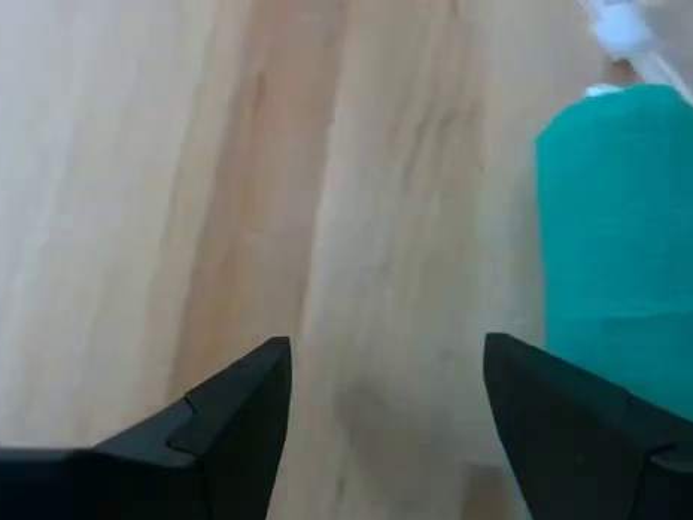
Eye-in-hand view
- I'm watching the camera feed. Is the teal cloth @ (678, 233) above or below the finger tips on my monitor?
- above
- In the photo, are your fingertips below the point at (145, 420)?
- no
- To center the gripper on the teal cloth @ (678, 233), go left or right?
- right
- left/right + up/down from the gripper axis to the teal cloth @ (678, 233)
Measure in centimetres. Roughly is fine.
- right by 7cm / up by 3cm
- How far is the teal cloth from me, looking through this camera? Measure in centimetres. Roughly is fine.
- about 11cm
